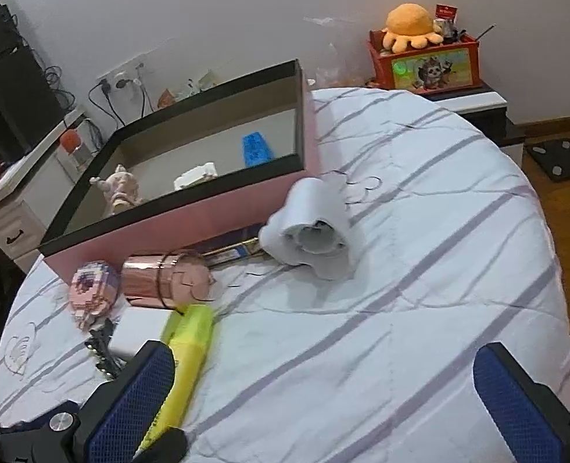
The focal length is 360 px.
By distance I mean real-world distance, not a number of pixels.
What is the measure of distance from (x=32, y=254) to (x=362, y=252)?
1.287 metres

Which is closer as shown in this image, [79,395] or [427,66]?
[79,395]

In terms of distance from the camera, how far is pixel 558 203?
1008mm

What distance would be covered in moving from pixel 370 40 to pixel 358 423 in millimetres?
1172

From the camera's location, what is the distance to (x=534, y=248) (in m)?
0.185

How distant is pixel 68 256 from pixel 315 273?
242 millimetres

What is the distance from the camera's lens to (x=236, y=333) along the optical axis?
0.723 feet

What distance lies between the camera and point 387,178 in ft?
0.905

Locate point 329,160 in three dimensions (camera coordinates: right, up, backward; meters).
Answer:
(0.040, 0.065, -0.322)

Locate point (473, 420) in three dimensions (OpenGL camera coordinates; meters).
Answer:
(0.085, -0.087, -0.132)

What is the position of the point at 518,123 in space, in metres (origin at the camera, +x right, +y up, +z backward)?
(0.992, 0.482, -1.258)

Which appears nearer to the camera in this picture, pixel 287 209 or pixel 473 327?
pixel 473 327

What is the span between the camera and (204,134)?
0.460 meters

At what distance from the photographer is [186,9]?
103.6 cm

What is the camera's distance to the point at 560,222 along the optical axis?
95.2cm

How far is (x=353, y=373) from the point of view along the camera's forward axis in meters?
0.173

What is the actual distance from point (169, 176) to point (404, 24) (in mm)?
880

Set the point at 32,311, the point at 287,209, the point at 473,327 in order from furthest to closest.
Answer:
the point at 32,311 > the point at 287,209 > the point at 473,327

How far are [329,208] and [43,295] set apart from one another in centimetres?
33.8

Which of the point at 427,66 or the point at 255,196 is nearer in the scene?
the point at 255,196

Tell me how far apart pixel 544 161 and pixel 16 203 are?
193.3 cm

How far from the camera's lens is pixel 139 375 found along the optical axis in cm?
9.1

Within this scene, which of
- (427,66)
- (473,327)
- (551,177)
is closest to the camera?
(473,327)
